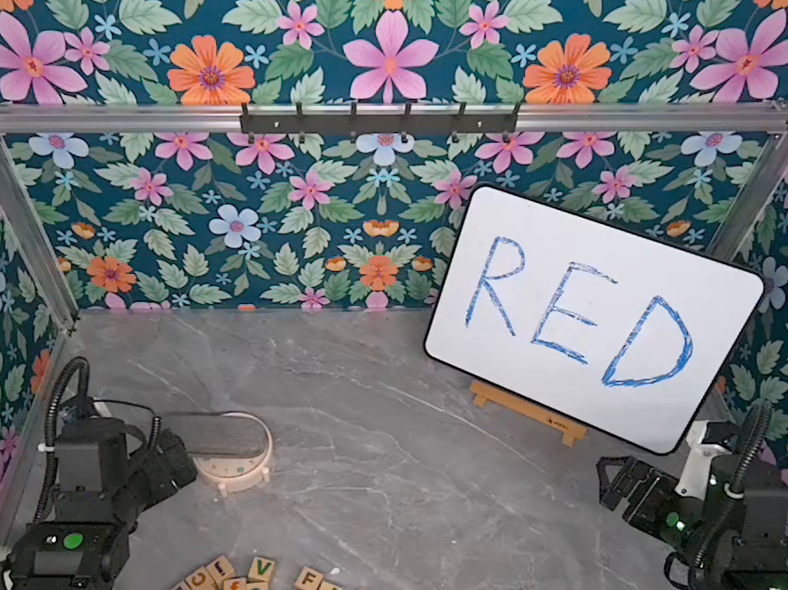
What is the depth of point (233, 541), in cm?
94.5
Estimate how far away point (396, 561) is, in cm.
92.2
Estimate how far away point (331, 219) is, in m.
1.112
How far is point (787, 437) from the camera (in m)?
1.008
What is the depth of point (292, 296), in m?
1.246
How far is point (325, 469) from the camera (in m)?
1.020
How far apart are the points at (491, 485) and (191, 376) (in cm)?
54.3
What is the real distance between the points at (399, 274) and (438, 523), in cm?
46.8
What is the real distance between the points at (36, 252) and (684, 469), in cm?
105.3
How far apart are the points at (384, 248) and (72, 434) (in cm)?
70.6
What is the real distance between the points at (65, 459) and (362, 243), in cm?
70.5
